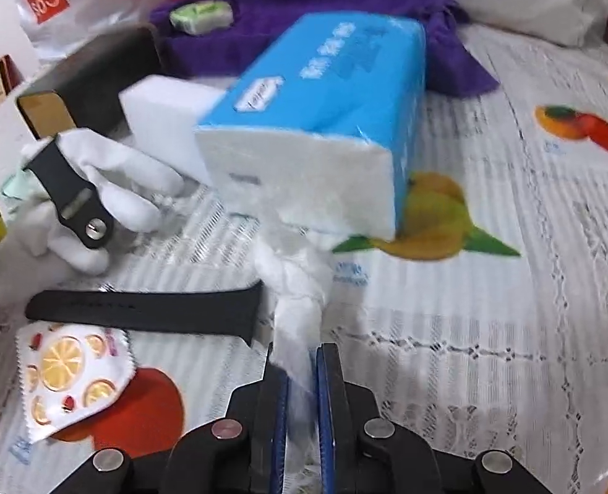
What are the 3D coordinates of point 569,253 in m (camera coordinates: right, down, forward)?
(0.132, 0.002, 0.157)

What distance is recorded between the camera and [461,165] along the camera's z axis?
204 mm

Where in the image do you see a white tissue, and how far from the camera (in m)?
[295, 288], 0.139 m

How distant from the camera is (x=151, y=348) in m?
0.15

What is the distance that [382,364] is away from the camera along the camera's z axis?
137mm

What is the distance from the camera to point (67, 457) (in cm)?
12.0

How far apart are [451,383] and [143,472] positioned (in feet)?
0.36

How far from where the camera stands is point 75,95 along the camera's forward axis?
233 millimetres

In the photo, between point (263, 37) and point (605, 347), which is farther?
point (263, 37)

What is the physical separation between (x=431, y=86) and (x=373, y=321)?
198mm

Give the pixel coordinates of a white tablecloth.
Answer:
(573, 239)

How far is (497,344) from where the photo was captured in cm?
13.5

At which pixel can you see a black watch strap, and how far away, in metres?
(146,310), 0.162 metres

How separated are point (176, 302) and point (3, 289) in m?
0.13

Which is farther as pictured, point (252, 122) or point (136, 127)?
point (136, 127)

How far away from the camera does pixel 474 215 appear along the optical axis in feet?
0.59

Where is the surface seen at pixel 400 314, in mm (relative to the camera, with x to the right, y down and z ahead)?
(39, 27, 149)

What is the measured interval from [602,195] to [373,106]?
0.16 meters

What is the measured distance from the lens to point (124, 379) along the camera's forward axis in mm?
140

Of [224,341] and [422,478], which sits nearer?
[422,478]
